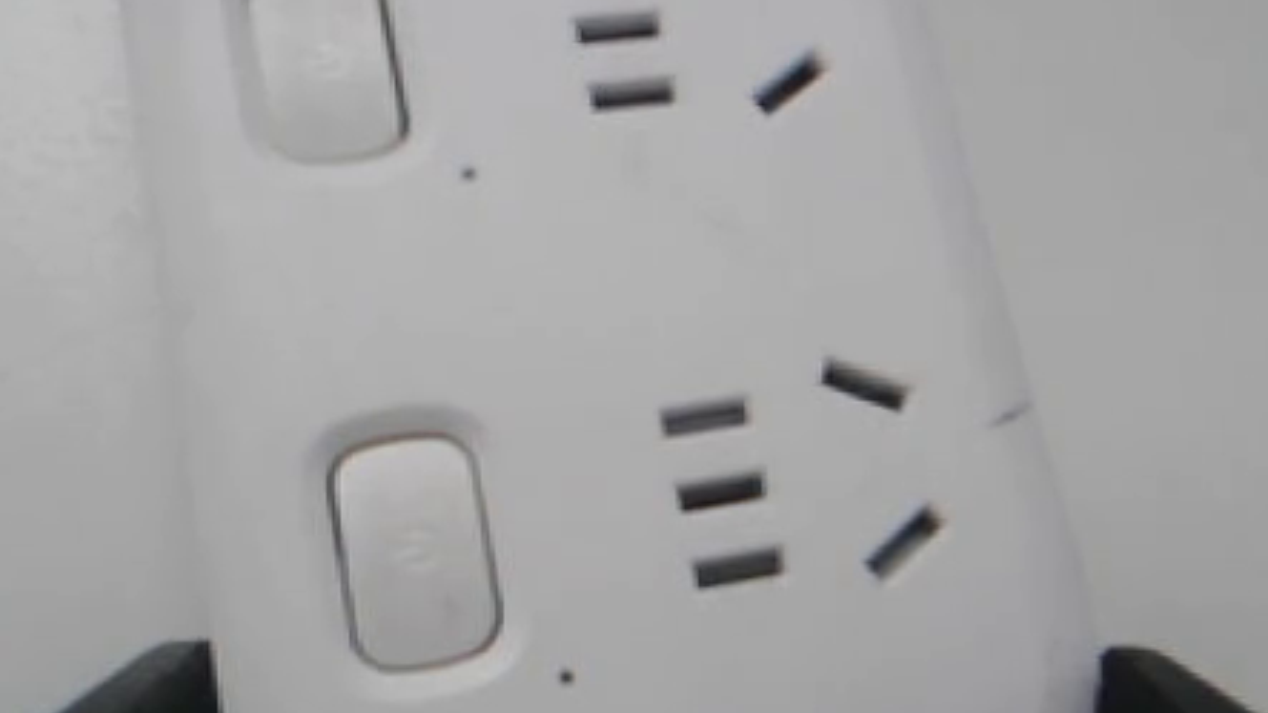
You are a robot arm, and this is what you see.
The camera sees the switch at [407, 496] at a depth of 3.8 in.
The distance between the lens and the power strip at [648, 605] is 3.8 in.
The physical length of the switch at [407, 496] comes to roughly 0.6 in.
